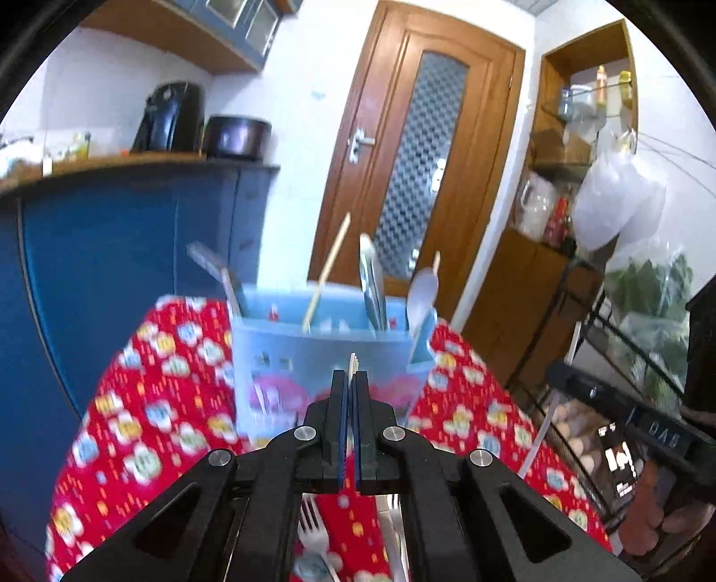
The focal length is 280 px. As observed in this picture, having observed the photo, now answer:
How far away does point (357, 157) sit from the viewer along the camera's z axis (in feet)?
3.95

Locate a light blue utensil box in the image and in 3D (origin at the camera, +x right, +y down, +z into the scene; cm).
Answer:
(322, 358), at (-2.3, 4.0, 20.7)

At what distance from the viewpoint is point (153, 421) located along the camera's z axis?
214mm

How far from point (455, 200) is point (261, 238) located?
1.05 m

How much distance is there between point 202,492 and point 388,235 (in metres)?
1.42

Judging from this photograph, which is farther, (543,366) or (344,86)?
(344,86)

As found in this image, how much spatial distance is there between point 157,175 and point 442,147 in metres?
1.24

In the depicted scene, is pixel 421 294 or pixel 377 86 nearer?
pixel 421 294

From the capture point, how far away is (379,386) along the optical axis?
23.9 cm

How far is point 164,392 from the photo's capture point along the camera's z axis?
0.25 m

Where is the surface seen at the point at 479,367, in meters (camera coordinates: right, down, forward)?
(0.222, 0.107, 0.442)

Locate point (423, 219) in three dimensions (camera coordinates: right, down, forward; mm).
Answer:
(363, -447, 1341)

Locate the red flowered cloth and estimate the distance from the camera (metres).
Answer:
(134, 402), 0.221 metres

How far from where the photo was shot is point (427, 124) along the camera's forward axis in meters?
1.12

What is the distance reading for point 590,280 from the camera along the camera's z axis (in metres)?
0.60

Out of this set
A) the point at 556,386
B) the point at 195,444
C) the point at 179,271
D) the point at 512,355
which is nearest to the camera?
the point at 556,386

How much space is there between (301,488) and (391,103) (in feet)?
4.79

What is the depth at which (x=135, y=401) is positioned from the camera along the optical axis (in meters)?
0.22

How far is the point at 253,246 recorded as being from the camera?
1.33 metres
